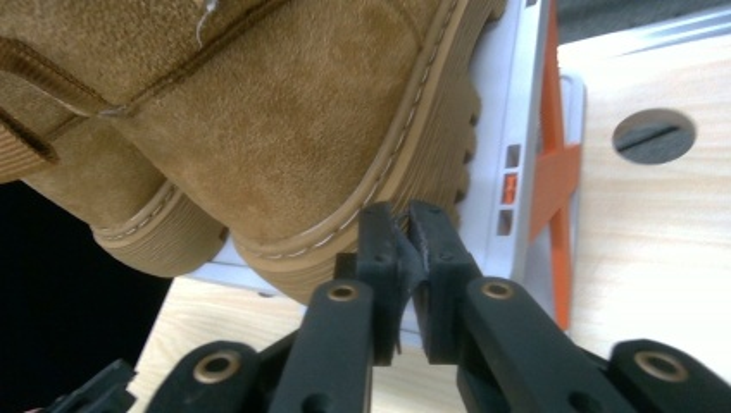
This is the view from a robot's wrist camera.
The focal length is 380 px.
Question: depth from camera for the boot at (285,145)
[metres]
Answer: 0.124 metres

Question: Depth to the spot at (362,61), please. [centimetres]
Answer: 12.1 centimetres

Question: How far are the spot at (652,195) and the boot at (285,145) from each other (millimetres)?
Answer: 266 millimetres

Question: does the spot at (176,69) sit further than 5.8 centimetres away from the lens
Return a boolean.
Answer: true

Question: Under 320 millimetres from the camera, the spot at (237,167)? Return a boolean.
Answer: true

